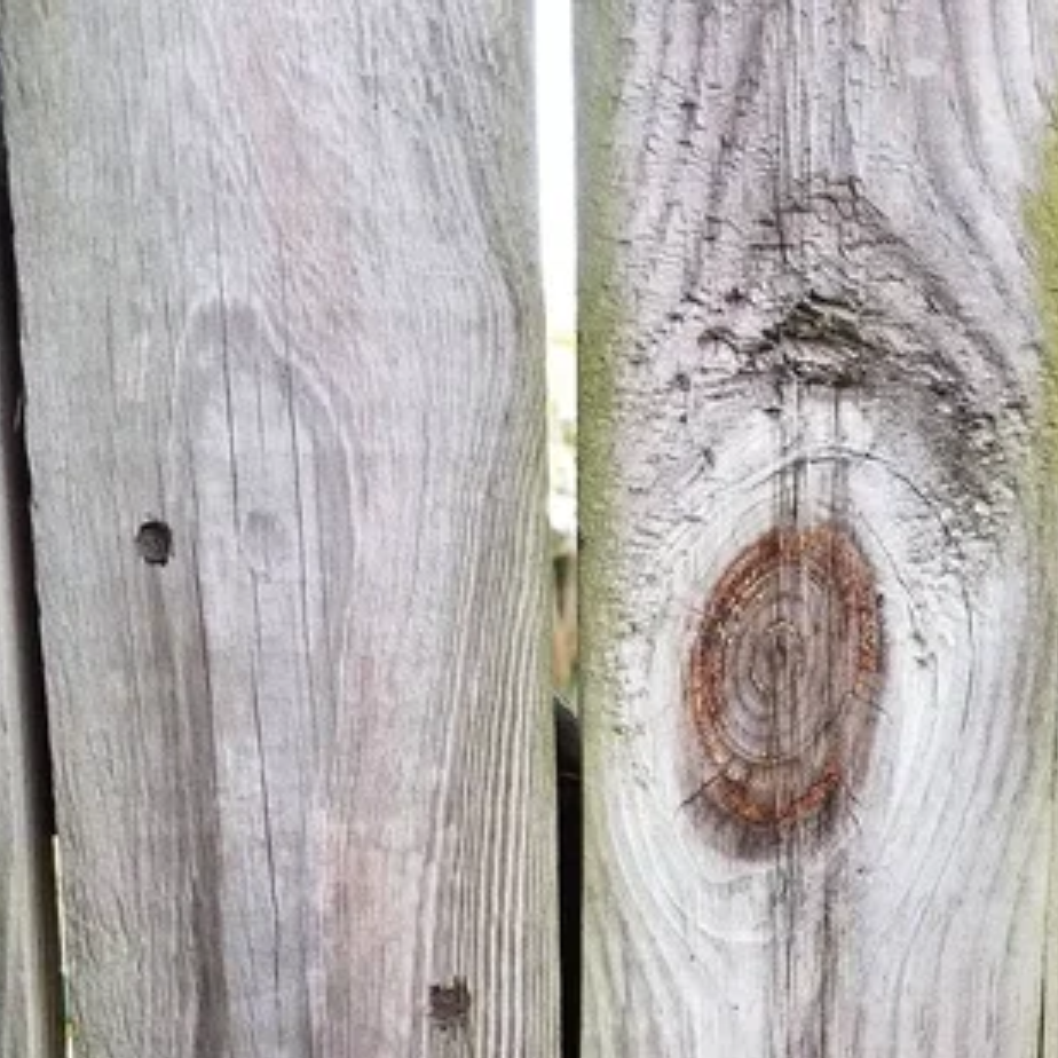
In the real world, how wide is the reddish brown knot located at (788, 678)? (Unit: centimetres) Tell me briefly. Somewhere near 5.4 cm.
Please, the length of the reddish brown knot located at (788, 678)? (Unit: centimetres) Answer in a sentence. I make the reddish brown knot located at (788, 678) about 8.9 cm.
